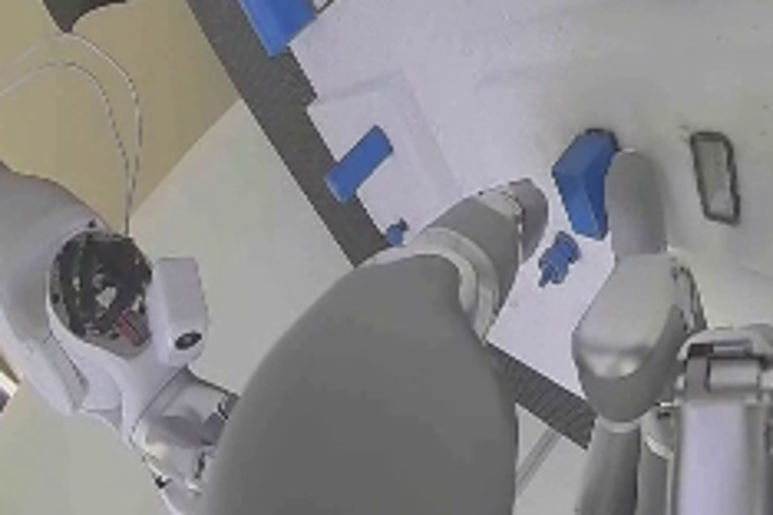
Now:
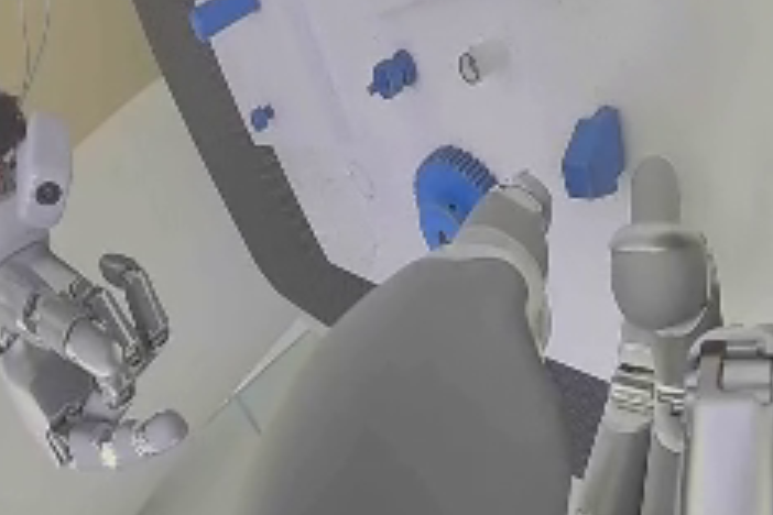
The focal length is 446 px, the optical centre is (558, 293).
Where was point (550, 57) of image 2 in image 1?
[735, 303]
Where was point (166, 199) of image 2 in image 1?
[260, 209]
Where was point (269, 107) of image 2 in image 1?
[400, 218]
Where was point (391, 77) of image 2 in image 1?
[560, 265]
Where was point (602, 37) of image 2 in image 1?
out of view
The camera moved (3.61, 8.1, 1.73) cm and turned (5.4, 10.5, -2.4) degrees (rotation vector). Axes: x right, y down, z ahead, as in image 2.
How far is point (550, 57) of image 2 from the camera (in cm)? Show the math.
Same point in image 1: (735, 303)
Lens distortion: too large to triangulate
Depth ≈ 13.8 cm
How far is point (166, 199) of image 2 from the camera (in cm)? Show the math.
Same point in image 1: (260, 209)
Lens distortion: too large to triangulate
Depth ≈ 107.1 cm
